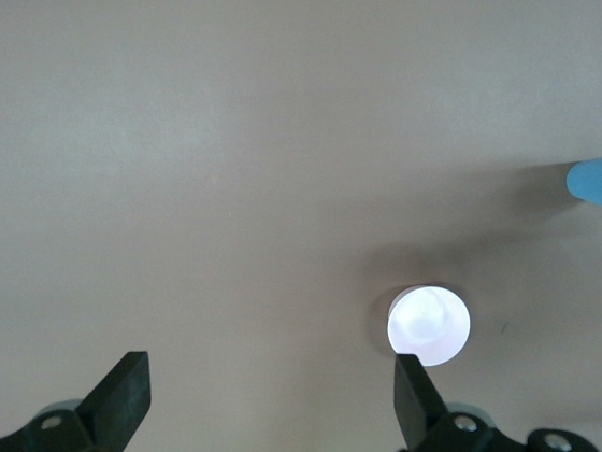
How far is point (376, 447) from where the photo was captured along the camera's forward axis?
2.187 ft

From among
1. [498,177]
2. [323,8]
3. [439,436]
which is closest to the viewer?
[439,436]

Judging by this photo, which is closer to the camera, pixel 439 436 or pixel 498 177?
pixel 439 436

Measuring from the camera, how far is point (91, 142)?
57.9 centimetres

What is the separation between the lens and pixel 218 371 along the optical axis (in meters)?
0.638

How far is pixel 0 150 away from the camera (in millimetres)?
577

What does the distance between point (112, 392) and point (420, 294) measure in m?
0.548

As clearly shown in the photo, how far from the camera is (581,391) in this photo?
2.171 feet

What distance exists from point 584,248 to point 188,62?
2.090 ft

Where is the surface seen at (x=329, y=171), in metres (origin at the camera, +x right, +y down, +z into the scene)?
(0.041, -0.078, 0.595)

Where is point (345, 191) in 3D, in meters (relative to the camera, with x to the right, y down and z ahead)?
(0.064, -0.050, 0.601)

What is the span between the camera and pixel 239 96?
0.575m

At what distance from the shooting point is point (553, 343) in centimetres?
64.8

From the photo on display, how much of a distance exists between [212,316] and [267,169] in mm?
234

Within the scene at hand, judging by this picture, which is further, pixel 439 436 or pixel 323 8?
pixel 323 8

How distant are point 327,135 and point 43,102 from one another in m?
0.397

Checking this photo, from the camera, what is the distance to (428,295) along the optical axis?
616 millimetres

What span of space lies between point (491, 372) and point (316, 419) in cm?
28.4

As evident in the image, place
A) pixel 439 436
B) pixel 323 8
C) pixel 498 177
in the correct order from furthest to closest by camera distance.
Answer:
pixel 498 177
pixel 323 8
pixel 439 436

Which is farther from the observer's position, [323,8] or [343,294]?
[343,294]

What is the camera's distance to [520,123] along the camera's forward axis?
592 millimetres

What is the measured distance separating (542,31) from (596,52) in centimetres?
8.3

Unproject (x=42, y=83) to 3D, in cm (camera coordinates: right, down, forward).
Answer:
(-35.6, -19.6, 56.4)
